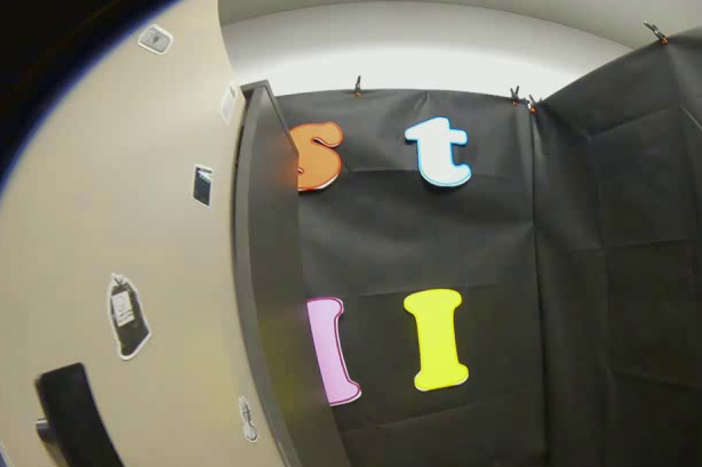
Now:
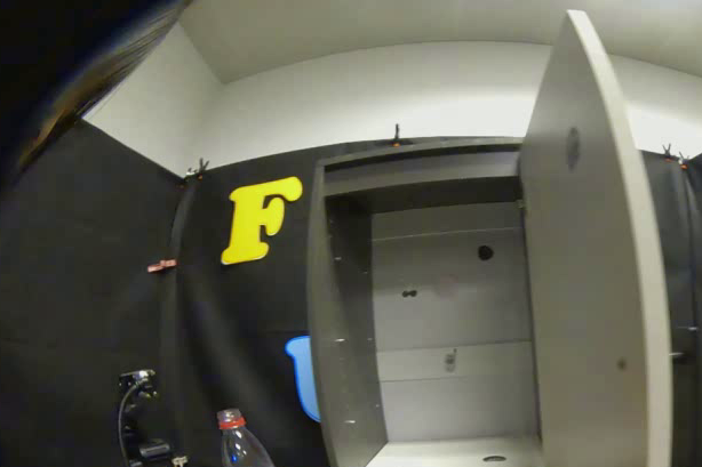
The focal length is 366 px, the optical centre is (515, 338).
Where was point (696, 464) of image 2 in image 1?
[555, 444]
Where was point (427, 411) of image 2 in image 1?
hidden
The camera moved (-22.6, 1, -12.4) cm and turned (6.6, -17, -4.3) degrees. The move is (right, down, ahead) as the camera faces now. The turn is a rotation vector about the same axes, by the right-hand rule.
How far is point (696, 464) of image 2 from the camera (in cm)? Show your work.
Same point in image 1: (555, 444)
Lens distortion: too large to triangulate
Estimated depth ≈ 113.6 cm
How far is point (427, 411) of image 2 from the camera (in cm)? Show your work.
Same point in image 1: hidden, so can't triangulate
Estimated depth ≈ 75.3 cm
